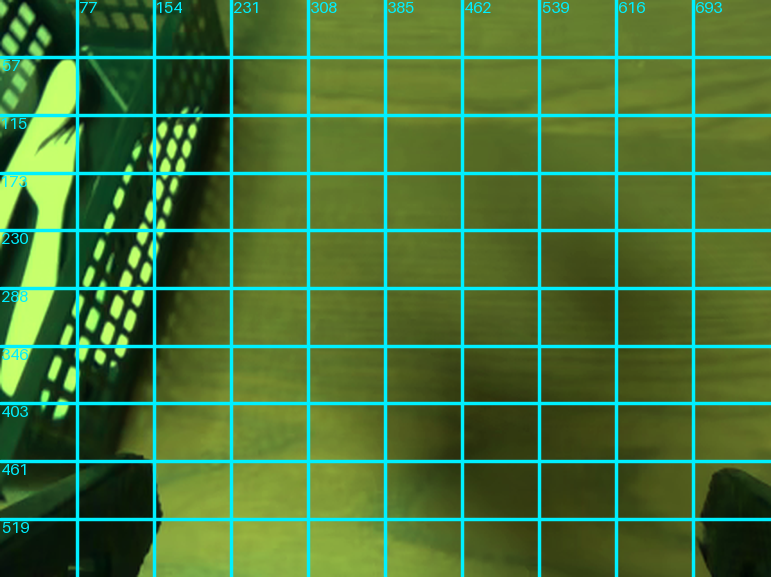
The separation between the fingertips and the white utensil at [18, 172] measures 0.326 m.
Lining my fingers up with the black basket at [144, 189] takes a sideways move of 0.126 m to the left.
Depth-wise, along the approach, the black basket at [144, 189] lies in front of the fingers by 0.181 m.
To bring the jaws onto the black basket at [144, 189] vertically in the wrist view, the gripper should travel 0.007 m up.
